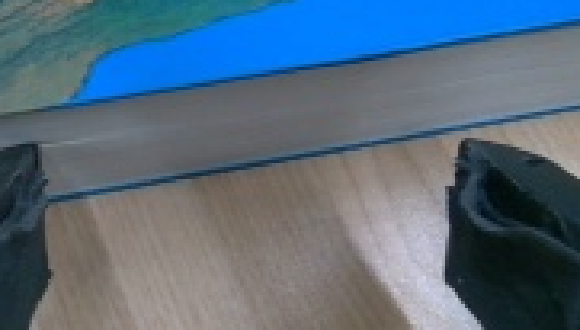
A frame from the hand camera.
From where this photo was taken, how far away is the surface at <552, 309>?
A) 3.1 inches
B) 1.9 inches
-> A
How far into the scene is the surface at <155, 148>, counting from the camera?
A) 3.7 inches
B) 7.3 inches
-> A
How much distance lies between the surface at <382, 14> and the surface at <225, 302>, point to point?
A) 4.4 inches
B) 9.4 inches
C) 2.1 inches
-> C
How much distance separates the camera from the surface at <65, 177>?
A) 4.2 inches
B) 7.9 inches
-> A
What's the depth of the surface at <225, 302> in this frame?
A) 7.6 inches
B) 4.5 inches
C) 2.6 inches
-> B
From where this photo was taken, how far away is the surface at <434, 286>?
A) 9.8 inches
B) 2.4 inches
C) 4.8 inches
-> C
